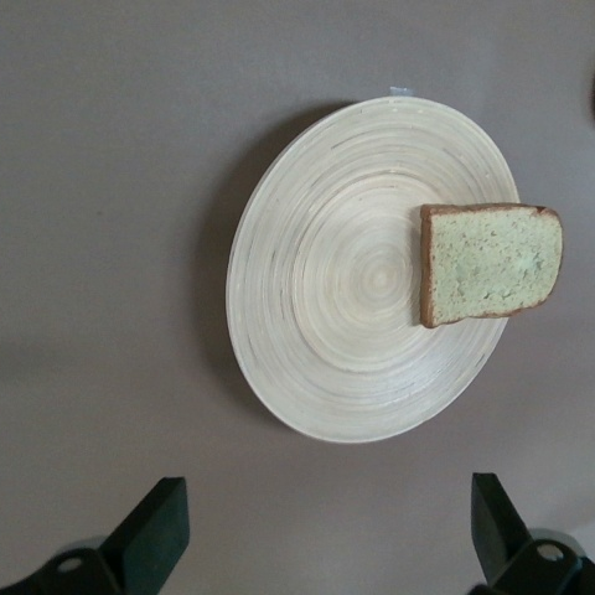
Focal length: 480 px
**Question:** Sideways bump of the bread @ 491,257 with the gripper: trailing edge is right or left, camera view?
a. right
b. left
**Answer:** b. left

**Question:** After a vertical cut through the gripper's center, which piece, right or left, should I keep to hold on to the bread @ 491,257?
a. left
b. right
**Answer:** b. right

